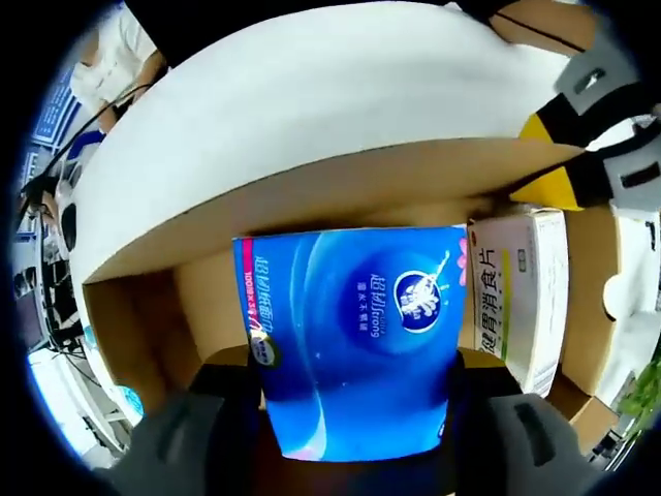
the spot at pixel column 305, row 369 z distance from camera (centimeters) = 7.8
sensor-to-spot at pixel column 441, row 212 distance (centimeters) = 12.9
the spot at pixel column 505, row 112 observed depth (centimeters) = 12.7
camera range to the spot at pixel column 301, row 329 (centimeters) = 7.7
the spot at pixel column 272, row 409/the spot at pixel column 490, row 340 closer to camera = spot at pixel column 272, row 409
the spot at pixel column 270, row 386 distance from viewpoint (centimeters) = 8.0
